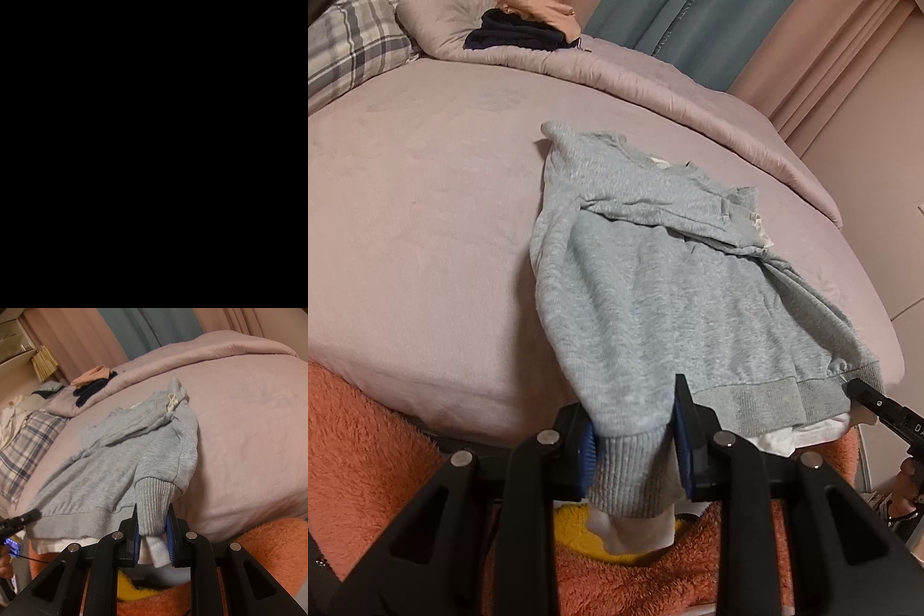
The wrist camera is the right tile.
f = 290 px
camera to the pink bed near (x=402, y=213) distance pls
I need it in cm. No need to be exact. 20 cm
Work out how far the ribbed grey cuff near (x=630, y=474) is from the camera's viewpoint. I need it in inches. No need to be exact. 4 in
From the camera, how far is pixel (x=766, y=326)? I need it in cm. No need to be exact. 25 cm
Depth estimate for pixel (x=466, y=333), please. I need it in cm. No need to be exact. 18 cm
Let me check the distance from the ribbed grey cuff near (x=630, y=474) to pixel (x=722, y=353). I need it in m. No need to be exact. 0.15 m
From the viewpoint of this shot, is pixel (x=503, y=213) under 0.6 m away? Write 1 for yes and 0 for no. 1
